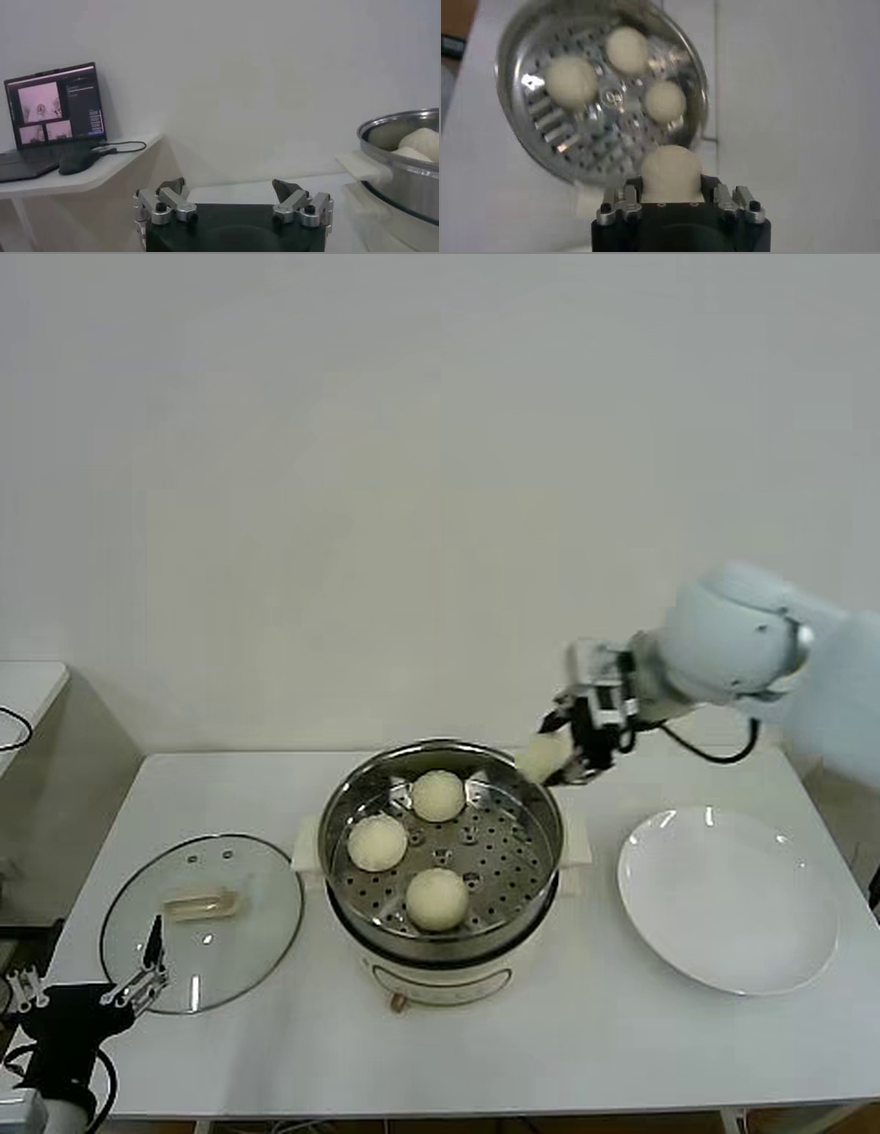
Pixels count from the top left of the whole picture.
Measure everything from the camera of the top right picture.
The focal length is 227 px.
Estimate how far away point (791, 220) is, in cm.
43.8
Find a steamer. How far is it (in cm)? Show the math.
Position in the image: (530, 129)
Endpoints: (497, 93), (708, 93)
Span in pixels = 708 - 497 = 211 px
Physical span ≈ 29.1 cm
Distance from the camera = focal length · physical span / span in pixels = 227 · 29.1 / 211 = 31.3 cm
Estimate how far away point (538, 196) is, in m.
0.432
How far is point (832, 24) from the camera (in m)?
0.423
